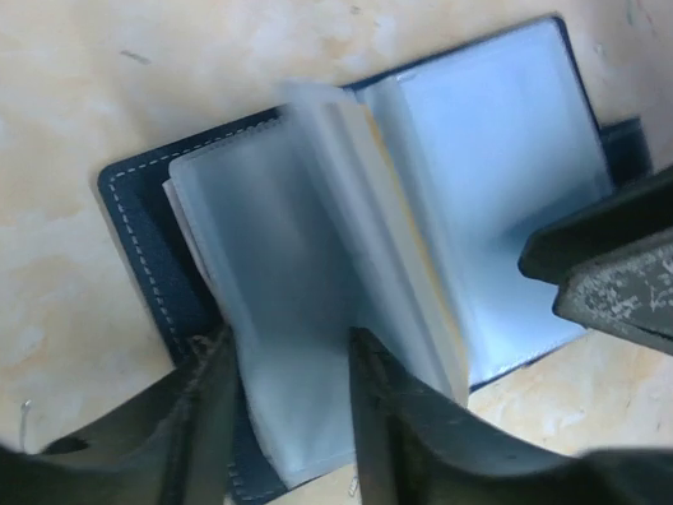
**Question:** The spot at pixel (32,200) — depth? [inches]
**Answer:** 5 inches

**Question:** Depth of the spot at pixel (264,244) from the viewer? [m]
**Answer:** 0.15 meters

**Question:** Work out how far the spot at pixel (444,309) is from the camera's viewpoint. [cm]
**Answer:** 17 centimeters

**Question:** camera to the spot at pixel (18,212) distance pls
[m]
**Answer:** 0.13 meters

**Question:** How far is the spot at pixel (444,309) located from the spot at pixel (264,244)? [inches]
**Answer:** 2 inches

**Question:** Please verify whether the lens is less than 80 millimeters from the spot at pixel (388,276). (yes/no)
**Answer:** No

